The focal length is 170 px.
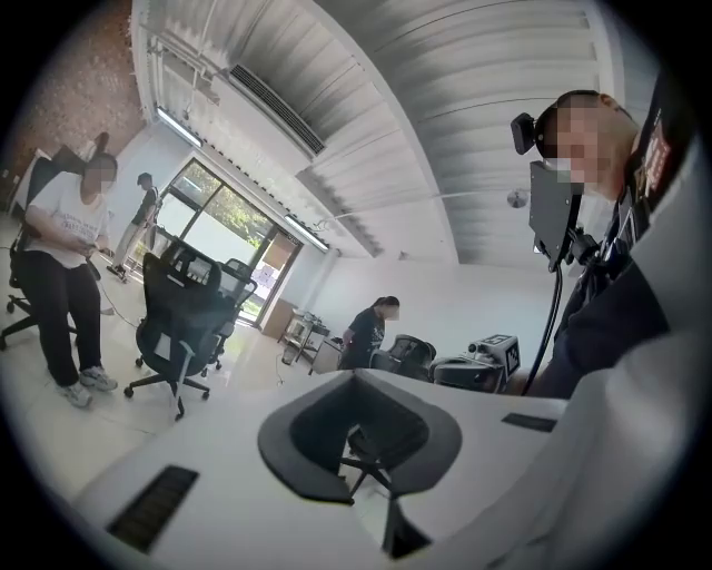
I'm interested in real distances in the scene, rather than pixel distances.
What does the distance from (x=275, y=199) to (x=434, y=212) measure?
4.20 metres

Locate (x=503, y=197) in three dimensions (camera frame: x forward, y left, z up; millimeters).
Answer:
(1711, -1949, 1124)

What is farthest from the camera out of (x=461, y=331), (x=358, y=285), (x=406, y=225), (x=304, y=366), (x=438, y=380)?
(x=358, y=285)

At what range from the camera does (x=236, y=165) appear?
10.577 feet

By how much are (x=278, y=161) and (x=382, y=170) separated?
5.611 ft

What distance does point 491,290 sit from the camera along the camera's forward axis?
2766 mm

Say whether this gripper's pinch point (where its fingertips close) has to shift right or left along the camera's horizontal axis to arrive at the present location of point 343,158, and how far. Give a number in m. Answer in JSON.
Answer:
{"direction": "left", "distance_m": 0.265}

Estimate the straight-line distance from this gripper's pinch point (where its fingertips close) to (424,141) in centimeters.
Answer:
235.8

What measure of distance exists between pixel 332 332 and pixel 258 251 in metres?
3.28

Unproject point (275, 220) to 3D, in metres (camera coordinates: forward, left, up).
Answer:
(4.675, 2.590, 1.832)

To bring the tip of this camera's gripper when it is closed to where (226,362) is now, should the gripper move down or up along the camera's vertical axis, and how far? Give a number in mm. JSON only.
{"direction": "down", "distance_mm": 1268}

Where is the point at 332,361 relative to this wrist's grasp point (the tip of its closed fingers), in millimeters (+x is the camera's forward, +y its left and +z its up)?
(3274, 601, -1700)

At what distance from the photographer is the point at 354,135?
1.84m

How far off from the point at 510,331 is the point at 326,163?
14.217ft

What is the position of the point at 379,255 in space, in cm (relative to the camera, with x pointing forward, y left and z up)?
(478.7, -59.2, 72.4)

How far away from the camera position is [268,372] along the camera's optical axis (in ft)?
8.64

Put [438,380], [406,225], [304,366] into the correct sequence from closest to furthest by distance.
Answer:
[438,380], [406,225], [304,366]

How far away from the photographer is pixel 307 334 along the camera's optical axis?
398.5 cm

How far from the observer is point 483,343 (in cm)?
27.4

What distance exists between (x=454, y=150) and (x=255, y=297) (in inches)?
224.88

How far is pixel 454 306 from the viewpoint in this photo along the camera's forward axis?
3.07 meters

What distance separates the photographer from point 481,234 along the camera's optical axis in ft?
8.21

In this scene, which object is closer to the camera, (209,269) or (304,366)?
(209,269)

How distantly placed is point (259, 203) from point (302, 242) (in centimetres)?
186.7

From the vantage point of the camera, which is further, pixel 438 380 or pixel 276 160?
pixel 276 160

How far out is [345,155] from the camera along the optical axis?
2.21 metres

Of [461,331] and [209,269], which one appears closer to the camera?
[209,269]
